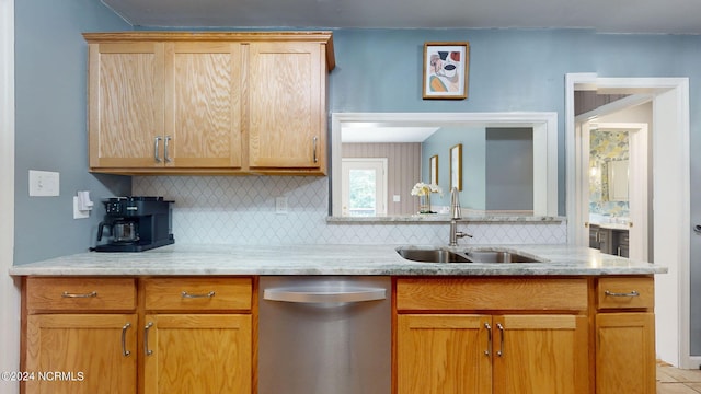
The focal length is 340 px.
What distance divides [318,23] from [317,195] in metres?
1.11

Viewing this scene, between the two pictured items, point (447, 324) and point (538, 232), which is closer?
point (447, 324)

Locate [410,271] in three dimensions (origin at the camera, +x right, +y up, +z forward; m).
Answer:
(0.26, -0.33, 1.46)

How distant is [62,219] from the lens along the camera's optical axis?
5.50 ft

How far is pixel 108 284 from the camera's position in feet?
4.75

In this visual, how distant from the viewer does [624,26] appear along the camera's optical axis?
2.18 meters

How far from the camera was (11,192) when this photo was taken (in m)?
1.43

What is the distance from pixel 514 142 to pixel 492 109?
1051 millimetres

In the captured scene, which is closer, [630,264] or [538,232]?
[630,264]

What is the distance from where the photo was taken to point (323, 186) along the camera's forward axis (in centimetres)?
220

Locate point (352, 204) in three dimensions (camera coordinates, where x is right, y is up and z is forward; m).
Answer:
(0.04, -0.16, 7.42)

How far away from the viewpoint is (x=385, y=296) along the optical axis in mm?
1473

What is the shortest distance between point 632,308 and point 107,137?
2690 millimetres

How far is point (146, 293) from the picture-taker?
57.5 inches

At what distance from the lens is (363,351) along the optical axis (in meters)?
1.47

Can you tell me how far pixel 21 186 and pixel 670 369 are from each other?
408 centimetres

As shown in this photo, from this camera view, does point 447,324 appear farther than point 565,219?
No

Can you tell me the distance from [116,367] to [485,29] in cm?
274

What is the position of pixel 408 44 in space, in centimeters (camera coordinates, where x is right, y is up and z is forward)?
(38, 100, 221)

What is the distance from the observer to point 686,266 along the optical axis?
2.35 m

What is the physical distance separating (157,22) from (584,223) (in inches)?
153
